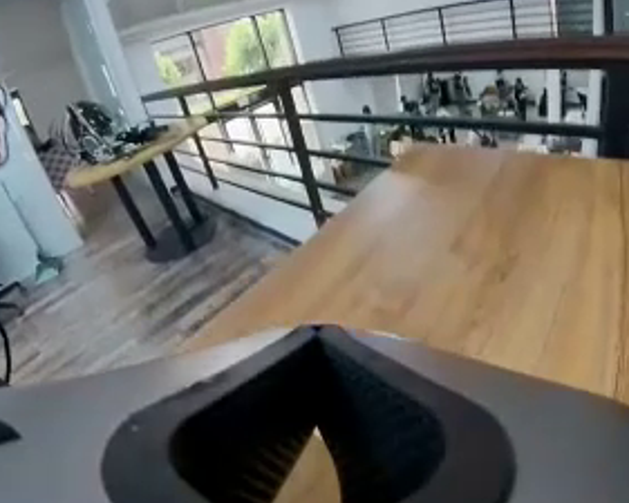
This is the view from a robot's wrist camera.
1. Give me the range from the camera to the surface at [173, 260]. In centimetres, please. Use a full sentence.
Seen from the camera, the surface at [173, 260] lies at a depth of 208.3cm.
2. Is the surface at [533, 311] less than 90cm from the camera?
yes
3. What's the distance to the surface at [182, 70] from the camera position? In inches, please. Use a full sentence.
In camera coordinates, the surface at [182, 70] has a depth of 207.4in.
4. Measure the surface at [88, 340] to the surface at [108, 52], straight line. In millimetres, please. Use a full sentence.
Measured in 3D, the distance from the surface at [88, 340] to the surface at [108, 52] is 2182mm.
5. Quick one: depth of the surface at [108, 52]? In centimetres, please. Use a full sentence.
The camera is separated from the surface at [108, 52] by 218.6cm.
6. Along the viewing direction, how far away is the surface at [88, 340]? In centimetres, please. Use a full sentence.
The camera is separated from the surface at [88, 340] by 165.5cm.
